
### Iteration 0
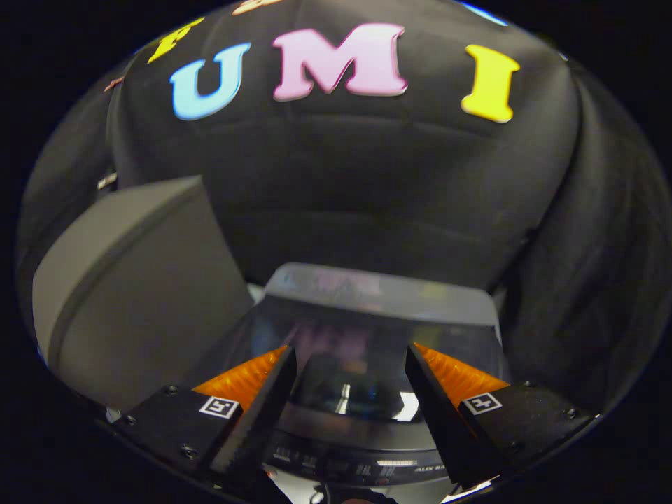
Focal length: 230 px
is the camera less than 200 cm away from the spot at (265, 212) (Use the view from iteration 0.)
Yes.
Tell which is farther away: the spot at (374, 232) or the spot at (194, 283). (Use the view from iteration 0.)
The spot at (374, 232).

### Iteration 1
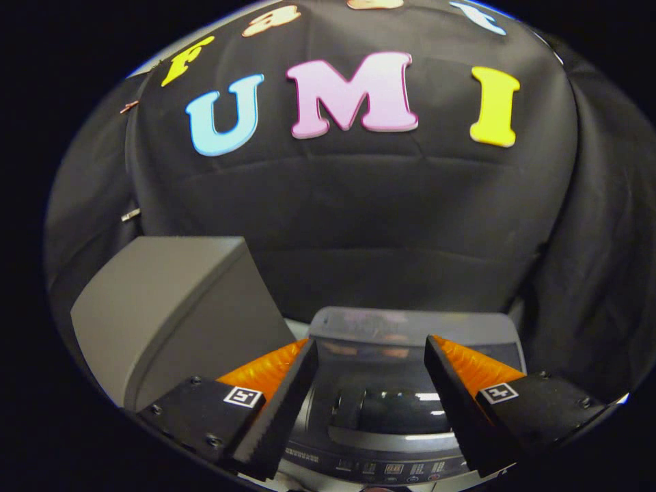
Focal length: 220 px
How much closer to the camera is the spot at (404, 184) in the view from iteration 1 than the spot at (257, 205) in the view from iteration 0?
16.0 cm.
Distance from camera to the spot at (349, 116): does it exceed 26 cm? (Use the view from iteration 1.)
Yes.
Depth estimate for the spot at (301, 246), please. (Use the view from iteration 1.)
73.9 cm.
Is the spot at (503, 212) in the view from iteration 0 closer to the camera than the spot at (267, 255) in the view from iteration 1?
Yes.
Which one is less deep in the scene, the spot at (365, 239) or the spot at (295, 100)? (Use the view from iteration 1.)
The spot at (295, 100).
